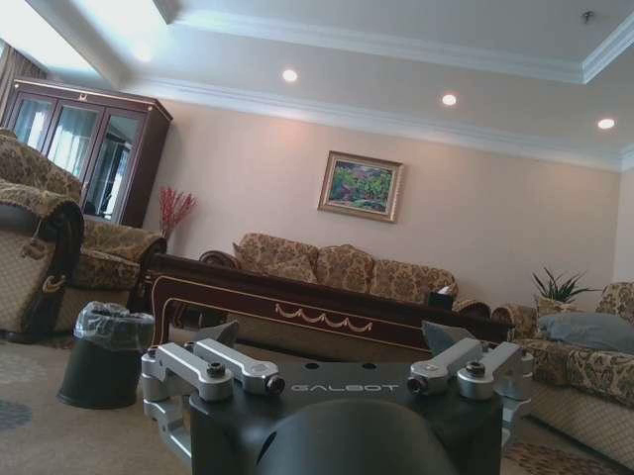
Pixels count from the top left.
the bin at column 104, row 350/the point at column 263, row 57 closer to camera: the bin at column 104, row 350
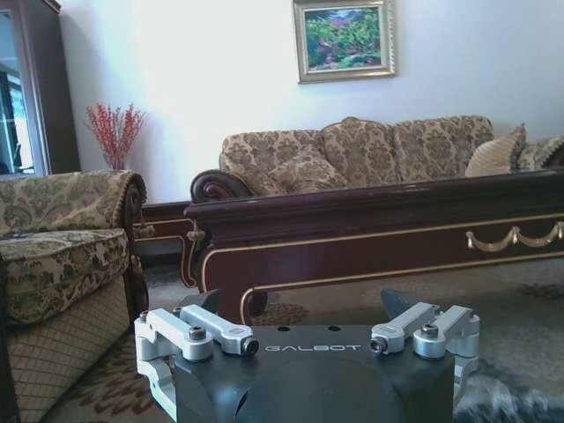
the point at column 495, row 110/the point at column 295, row 181 closer to camera: the point at column 295, row 181
